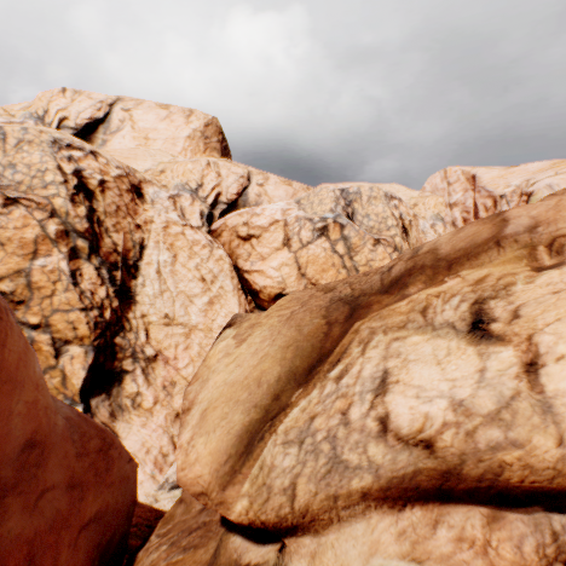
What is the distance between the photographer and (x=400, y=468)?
4237 mm

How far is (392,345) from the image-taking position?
244 inches

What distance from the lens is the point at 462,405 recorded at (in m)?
3.85

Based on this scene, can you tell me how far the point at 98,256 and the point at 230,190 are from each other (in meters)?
15.9

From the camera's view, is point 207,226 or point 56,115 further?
point 56,115

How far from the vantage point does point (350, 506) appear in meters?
4.80

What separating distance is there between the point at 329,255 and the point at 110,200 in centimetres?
1843

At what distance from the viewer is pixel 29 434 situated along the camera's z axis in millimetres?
6517

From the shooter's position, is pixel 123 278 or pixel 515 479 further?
pixel 123 278

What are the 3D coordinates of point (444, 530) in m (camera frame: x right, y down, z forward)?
(1.88, 2.87, 4.28)

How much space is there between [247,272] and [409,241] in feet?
59.4

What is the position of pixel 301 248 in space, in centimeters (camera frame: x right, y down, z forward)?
(185, -314, 3571)

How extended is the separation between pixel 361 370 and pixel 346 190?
35845 mm

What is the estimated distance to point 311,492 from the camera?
481 centimetres

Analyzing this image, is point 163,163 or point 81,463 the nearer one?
point 81,463

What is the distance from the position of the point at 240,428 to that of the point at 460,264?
5.18m

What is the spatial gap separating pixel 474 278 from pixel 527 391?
393cm

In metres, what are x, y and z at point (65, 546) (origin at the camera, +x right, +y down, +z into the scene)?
(-3.58, 4.38, 6.62)

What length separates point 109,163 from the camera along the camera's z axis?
29767 mm

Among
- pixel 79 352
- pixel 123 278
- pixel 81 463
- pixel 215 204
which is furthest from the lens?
pixel 215 204

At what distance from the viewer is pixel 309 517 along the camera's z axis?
4.95 metres

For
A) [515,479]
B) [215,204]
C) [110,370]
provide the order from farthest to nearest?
[215,204]
[110,370]
[515,479]

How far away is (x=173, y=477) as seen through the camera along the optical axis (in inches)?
861
